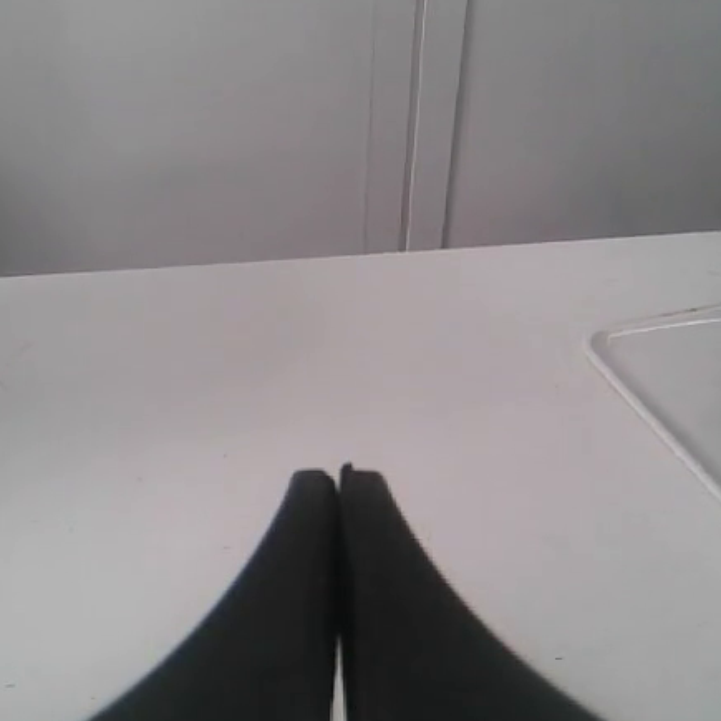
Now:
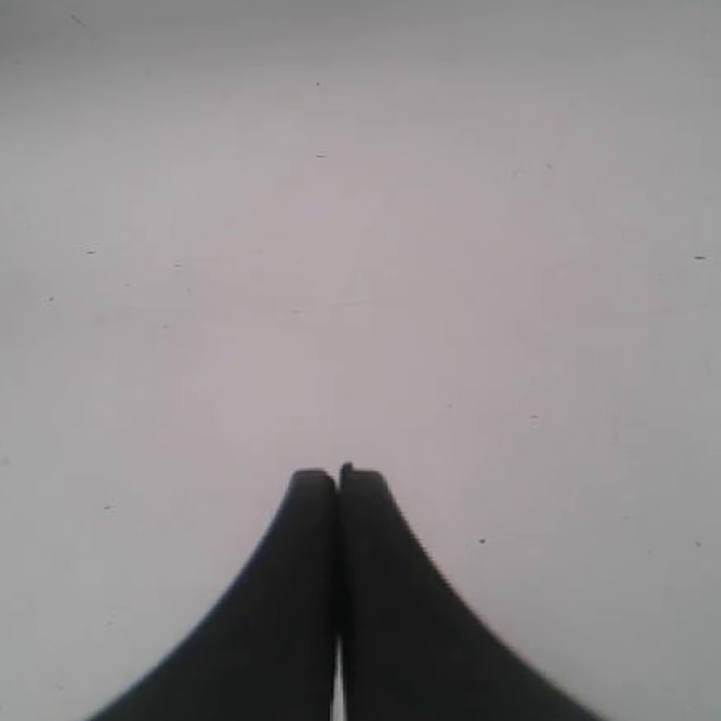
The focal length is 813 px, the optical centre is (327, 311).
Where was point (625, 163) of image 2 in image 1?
[495, 546]
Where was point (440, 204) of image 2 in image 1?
hidden
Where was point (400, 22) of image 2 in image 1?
[301, 379]
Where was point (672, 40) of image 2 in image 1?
[530, 397]
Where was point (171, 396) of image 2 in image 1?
out of view
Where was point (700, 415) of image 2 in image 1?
out of view
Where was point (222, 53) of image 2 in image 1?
[143, 423]
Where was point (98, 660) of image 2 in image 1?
out of view
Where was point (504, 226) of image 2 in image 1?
hidden
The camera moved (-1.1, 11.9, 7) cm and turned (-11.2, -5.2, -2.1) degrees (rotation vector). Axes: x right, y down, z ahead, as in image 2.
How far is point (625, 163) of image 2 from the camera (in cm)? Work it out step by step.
In image 1: (495, 546)
Lens distortion: small
Without the rotation = (495, 546) rotated by (11.2, 5.2, 2.1) degrees = (560, 391)
Parallax in y = 391 - 163 = 228 px
Pixels from centre = 391 - 311 = 80 px
Depth = (focal length * move down - pixels from centre * move ahead) / parallax = (813 * 11.9 - 80 * 7) / 228 = (9674.7 - 560) / 228 = 9114.7 / 228 = 40.0 cm
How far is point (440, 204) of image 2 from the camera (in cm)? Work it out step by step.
In image 1: hidden, so can't triangulate
Estimated depth: about 37.9 cm
